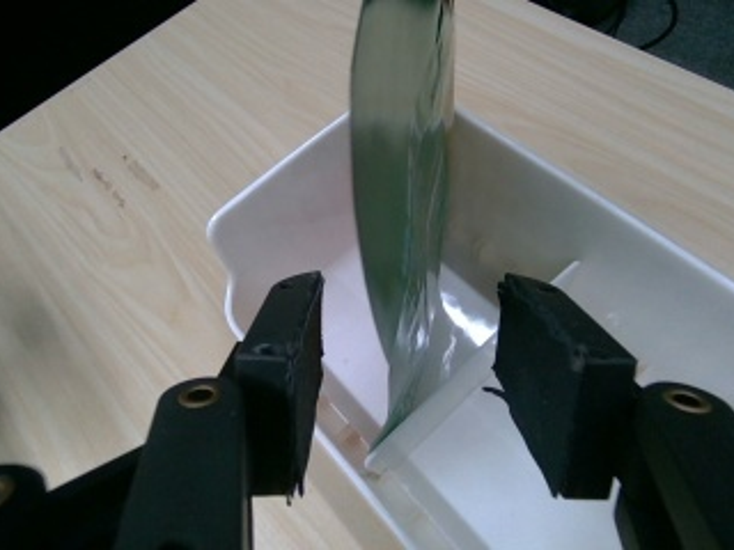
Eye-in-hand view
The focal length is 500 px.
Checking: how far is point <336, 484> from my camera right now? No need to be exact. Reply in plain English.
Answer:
Estimated at 0.25 m.
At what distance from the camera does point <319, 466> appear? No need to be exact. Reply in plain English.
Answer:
0.25 m or so.
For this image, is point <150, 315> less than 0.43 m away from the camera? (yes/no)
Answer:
yes
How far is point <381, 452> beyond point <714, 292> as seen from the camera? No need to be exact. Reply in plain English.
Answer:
Approximately 0.03 m.
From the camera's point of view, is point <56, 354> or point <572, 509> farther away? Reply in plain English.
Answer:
That's point <56, 354>.
